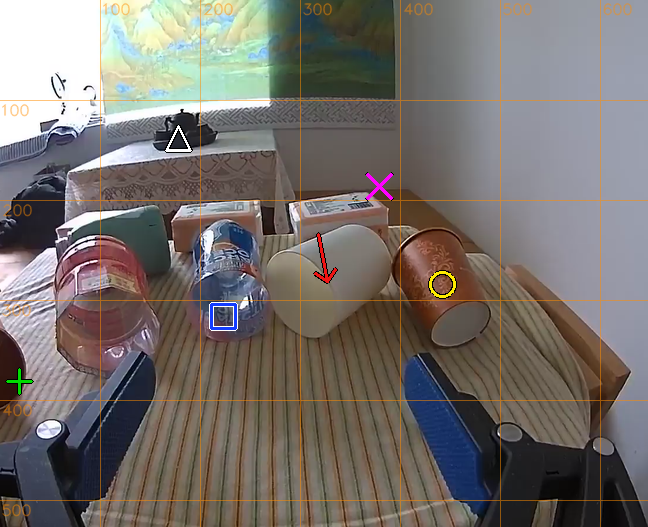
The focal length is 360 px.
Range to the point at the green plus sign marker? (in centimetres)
That's 19.4 centimetres.
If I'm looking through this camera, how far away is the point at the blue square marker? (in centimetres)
Roughly 27.6 centimetres from the viewpoint.
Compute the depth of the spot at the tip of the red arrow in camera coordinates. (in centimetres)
Close to 26.0 centimetres.
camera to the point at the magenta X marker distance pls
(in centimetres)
Looks like 186.7 centimetres.
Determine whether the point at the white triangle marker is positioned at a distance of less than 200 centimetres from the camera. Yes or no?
Yes
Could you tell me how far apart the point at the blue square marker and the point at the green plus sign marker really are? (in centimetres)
17.8 centimetres or so.
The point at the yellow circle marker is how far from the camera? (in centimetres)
The depth is 27.0 centimetres.
